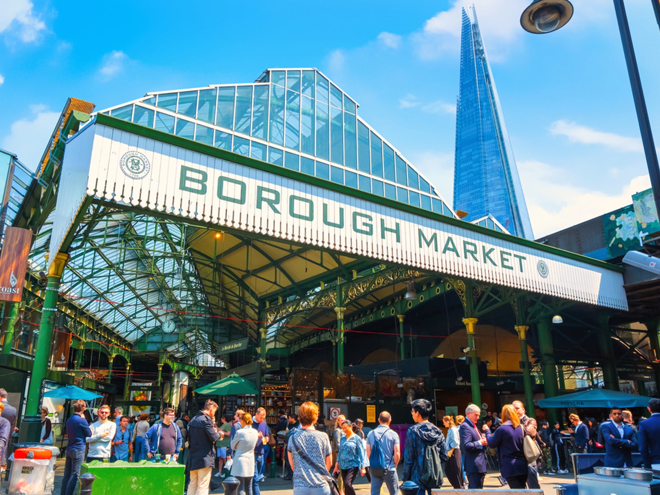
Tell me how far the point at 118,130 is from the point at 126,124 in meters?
0.18

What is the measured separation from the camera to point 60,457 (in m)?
19.7

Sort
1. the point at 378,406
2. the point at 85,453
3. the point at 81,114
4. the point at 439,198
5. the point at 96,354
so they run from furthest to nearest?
the point at 96,354 → the point at 439,198 → the point at 378,406 → the point at 81,114 → the point at 85,453

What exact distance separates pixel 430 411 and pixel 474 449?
88cm

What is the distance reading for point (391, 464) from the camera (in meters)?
7.43

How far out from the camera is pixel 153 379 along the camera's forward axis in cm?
4872

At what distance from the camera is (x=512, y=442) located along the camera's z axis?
21.3ft

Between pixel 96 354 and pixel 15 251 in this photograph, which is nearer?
pixel 15 251

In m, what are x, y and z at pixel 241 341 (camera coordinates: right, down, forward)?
(-3.19, 3.39, 18.23)

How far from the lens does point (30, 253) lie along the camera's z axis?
19458 millimetres

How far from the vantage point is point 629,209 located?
20.0 meters

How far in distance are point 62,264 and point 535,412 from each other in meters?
20.4

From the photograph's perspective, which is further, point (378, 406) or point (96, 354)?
point (96, 354)

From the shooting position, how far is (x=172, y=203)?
9171 mm

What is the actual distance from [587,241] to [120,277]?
22.2 m

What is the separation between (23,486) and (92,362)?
113 feet

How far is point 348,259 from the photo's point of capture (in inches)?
795

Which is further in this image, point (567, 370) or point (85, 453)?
point (567, 370)

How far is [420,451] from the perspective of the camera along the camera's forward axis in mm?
6785

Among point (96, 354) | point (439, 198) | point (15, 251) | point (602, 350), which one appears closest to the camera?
point (15, 251)

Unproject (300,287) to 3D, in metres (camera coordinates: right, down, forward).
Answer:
(-1.38, 1.85, 23.61)

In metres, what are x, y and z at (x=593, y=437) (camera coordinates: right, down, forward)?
(8.72, 6.28, 16.88)

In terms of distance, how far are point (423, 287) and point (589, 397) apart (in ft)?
26.6
